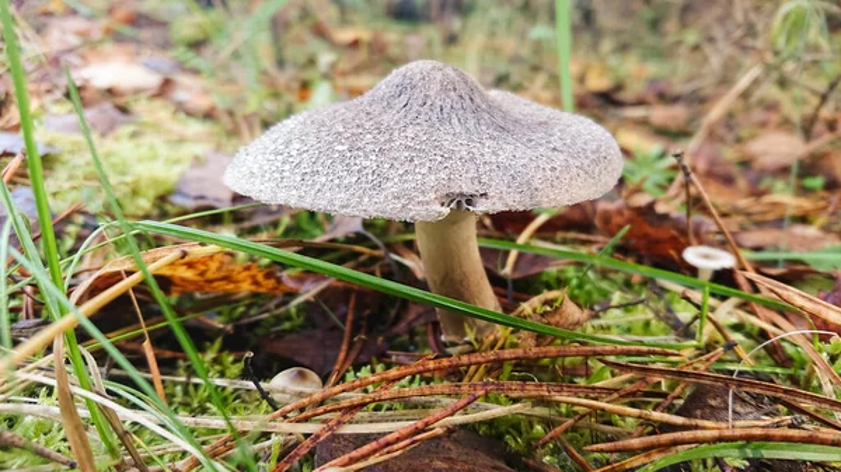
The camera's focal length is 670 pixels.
farther from viewpoint the gray mushroom cap located at x=429, y=153 vs the dry brown leaf located at x=195, y=273 = The dry brown leaf
viewer distance to the green grass blade located at x=374, y=285 = 3.8 inches
distance from camera to the spot at pixel x=506, y=262 = 6.1 inches
range to the spot at pixel x=317, y=289 = 5.3 inches
viewer distance to the spot at pixel x=380, y=149 = 4.0 inches
the spot at pixel x=367, y=200 observed depth = 3.7 inches
est. distance the green grass blade located at x=374, y=285 to the gray mushroom cap located at x=429, y=153 = 0.8 inches
distance from the dry brown leaf located at x=195, y=273 to the spot at pixel x=317, y=289 = 1.0 inches
